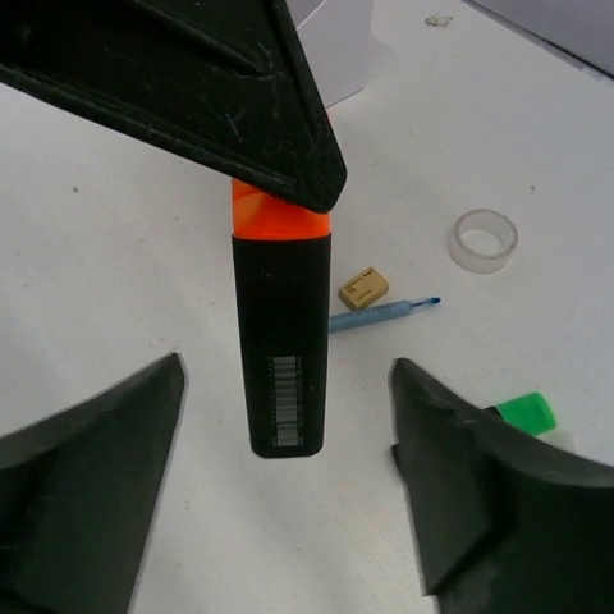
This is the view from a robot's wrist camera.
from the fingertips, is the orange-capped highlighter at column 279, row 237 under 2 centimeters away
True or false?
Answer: false
